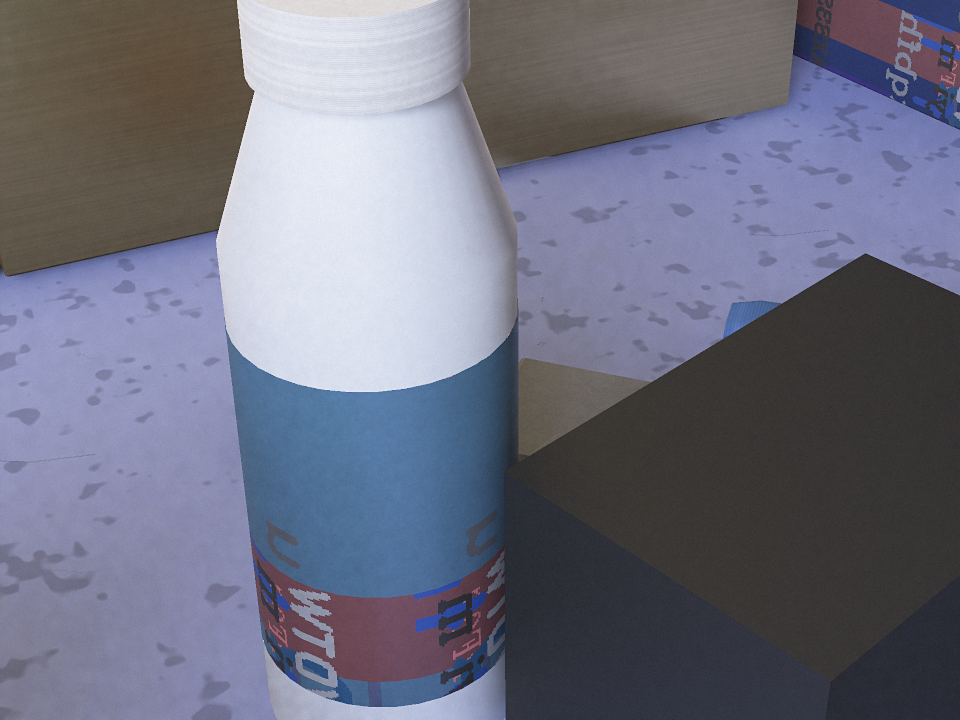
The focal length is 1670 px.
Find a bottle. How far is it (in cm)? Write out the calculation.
Location: (372, 360)
Opposite edges: (229, 360), (517, 360)
Size in the image = 517 - 229 = 288 px
Actual size ~ 4.1 cm
Distance = focal length * actual size / size in the image = 1670 * 4.1 / 288 = 23.8 cm
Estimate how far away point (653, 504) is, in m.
0.23
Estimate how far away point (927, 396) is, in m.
0.25
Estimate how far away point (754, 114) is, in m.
0.46
